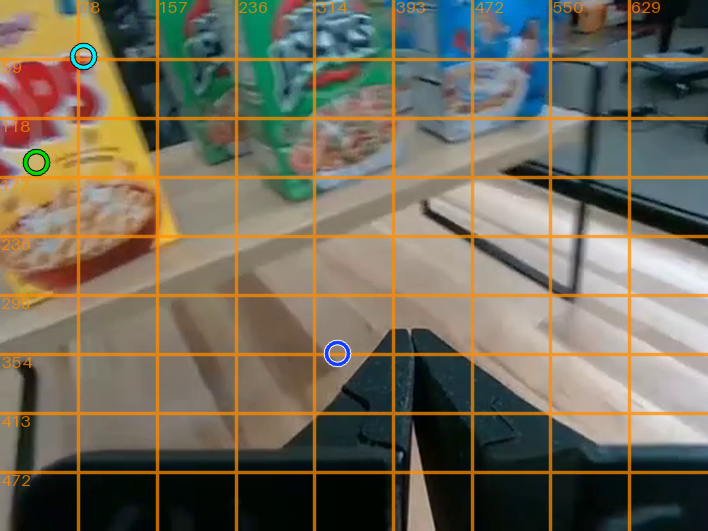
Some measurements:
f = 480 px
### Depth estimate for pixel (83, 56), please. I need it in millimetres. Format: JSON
{"estimate_mm": 197}

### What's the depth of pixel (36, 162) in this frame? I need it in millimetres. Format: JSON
{"estimate_mm": 200}

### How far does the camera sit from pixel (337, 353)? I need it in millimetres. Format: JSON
{"estimate_mm": 365}

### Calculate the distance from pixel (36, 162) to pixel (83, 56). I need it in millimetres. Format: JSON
{"estimate_mm": 48}

